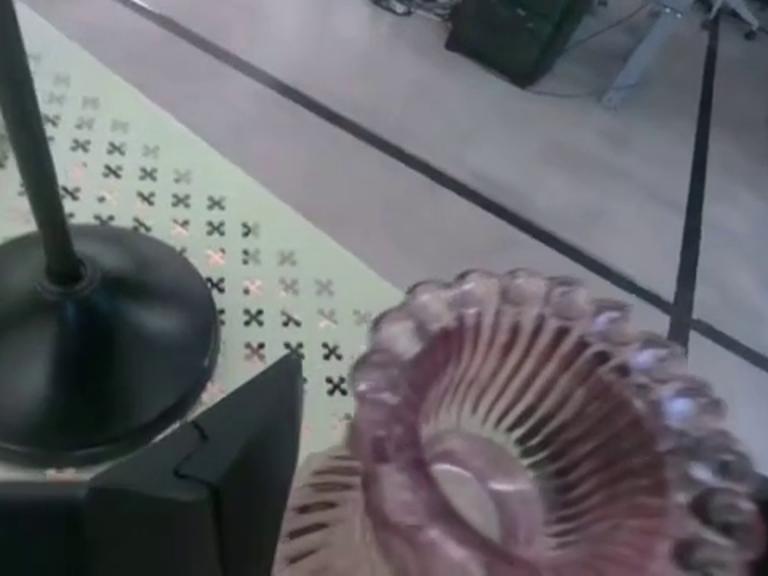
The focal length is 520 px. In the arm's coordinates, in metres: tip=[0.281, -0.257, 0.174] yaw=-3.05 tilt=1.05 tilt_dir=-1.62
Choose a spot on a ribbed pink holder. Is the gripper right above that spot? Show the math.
Ribbed pink holder: pixel (530, 432)
Where the gripper would land: (361, 444)
Offset right in the image ≈ 0.012 m
Offset up in the image ≈ -0.019 m, ignoring height (the point only appears above the landing spot because of the viewpoint)
Image right, in the arm's axes = (cos(yaw), sin(yaw)) = (cos(-3.05), sin(-3.05)) = (-0.996, -0.091)
Image up, in the arm's axes = (-sin(yaw), cos(yaw)) = (0.091, -0.996)
Move = offset right × image right + offset up × image up = 0.012 × (-0.996, -0.091) + (-0.019) × (0.091, -0.996) = (-0.014, 0.018) m
New position = tip + move = (0.281, -0.257) + (-0.014, 0.018) = (0.267, -0.239) m
Distance to move = √((-0.014)² + 0.018²) = 0.023 m
Lined up (within 0.02 m)? 0.023 ≥ 0.02, so no
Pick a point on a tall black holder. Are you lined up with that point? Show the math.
Tall black holder: pixel (66, 346)
Where the gripper would land: (361, 444)
Offset right in the image ≈ -0.073 m
Offset up in the image ≈ 0.009 m
Image right, in the arm's axes = (cos(yaw), sin(yaw)) = (cos(-3.05), sin(-3.05)) = (-0.996, -0.091)
Image up, in the arm's axes = (-sin(yaw), cos(yaw)) = (0.091, -0.996)
Move = offset right × image right + offset up × image up = -0.073 × (-0.996, -0.091) + 0.009 × (0.091, -0.996) = (0.074, -0.002) m
New position = tip + move = (0.281, -0.257) + (0.074, -0.002) = (0.355, -0.259) m
Distance to move = √(0.074² + (-0.002)²) = 0.074 m
Lined up (within 0.02 m)? 0.074 ≥ 0.02, so no
